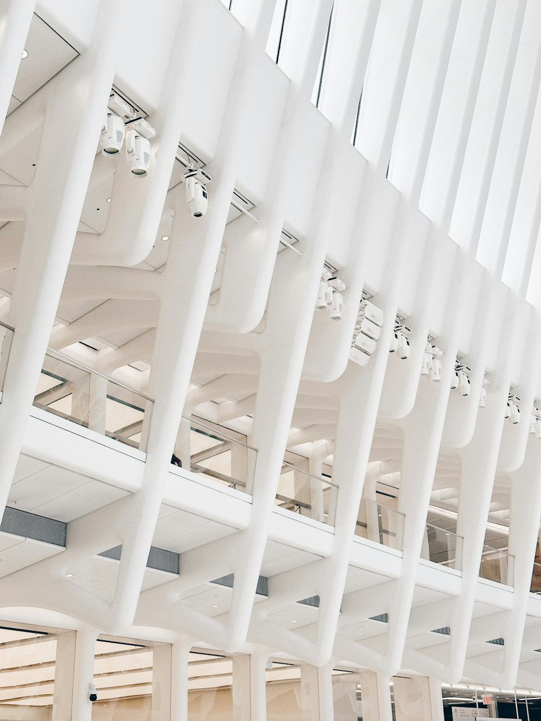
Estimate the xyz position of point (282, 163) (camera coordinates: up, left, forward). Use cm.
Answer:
(286, -18, 1137)

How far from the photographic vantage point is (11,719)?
14383 mm

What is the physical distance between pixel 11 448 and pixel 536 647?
17.5 m

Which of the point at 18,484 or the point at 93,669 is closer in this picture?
the point at 18,484

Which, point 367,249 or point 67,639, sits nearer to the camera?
point 367,249

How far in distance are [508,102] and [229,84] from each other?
27.1ft

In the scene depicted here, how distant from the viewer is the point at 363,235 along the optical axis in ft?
43.2

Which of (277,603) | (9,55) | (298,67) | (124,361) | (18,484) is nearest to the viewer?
(9,55)

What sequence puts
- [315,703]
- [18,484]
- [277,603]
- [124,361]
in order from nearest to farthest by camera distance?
[18,484], [277,603], [124,361], [315,703]

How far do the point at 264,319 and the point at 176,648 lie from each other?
9132 millimetres

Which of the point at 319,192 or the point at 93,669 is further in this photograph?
the point at 93,669

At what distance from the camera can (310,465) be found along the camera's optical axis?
57.8 feet

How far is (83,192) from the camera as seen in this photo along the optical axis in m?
8.42

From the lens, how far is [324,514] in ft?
44.2

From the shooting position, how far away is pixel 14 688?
14773mm

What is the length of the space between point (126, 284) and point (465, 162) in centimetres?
807

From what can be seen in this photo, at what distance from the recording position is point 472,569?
1659cm

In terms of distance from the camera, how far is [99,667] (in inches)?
651

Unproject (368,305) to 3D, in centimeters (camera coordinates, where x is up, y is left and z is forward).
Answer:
(96, -171, 1374)

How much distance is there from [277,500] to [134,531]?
4.40 m

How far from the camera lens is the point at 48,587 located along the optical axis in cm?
1127

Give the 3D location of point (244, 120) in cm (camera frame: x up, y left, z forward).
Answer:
(327, 36, 1066)

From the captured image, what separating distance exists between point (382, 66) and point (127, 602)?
32.6 feet
